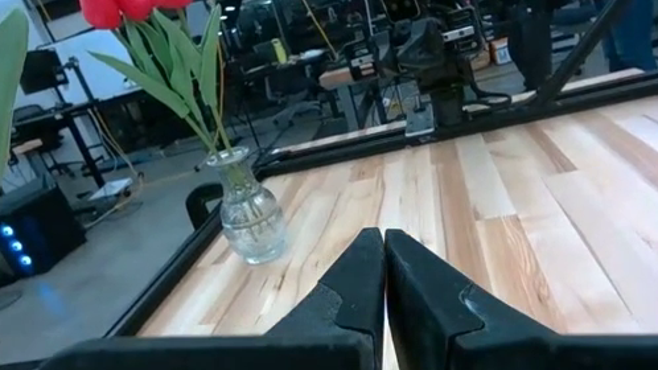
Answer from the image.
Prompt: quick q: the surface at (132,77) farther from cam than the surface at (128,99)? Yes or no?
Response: No

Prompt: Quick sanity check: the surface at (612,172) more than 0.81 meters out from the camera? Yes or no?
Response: No

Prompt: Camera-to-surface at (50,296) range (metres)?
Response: 2.708 meters

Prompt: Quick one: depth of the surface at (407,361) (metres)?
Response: 0.082 meters

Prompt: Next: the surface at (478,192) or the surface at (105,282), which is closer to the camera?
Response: The surface at (478,192)

